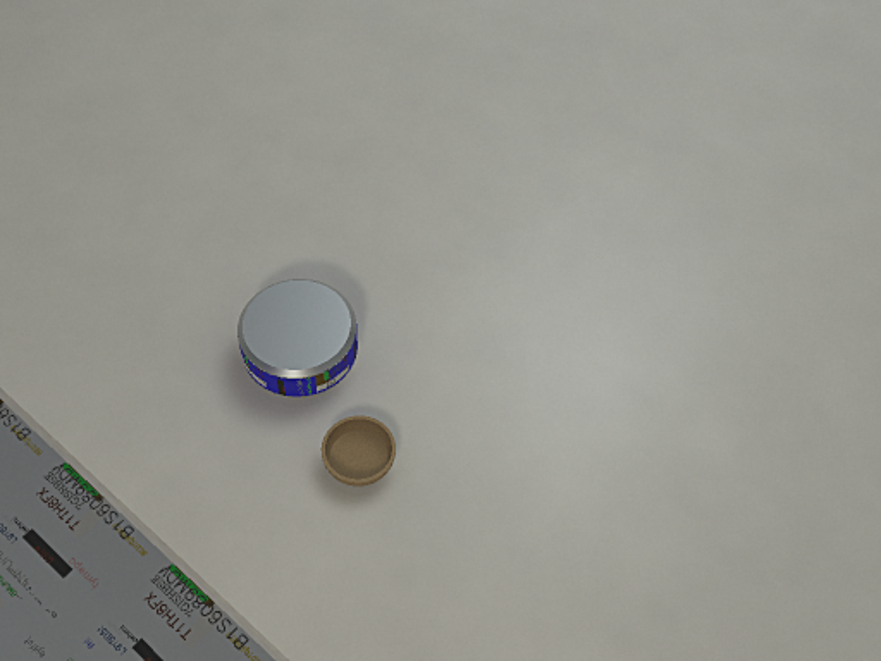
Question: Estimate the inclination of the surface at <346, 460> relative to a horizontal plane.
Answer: About 0°

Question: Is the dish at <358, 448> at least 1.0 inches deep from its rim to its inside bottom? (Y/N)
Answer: N

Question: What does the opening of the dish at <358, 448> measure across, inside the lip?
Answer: About 1.8 inches

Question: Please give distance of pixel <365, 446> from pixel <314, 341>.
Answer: About 3.2 inches

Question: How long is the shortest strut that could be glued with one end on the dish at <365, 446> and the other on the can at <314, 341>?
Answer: About 1.2 inches

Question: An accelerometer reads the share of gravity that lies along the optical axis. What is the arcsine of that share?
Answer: About 57°

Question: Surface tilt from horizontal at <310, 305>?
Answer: About 0°

